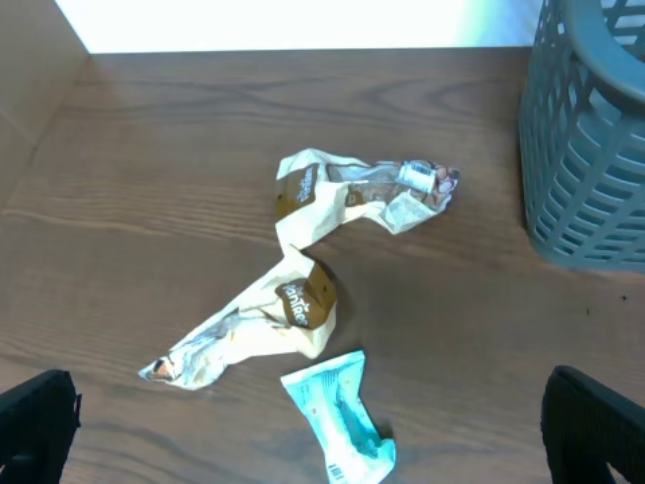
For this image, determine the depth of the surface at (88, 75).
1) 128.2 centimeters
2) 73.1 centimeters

2

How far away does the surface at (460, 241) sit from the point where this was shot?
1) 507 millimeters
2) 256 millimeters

1

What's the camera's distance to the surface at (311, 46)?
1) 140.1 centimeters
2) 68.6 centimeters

2

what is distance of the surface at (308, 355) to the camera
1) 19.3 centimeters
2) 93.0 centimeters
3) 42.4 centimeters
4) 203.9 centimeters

3

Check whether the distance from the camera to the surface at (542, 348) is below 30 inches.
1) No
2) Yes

2

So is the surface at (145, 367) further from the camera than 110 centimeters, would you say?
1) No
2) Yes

1

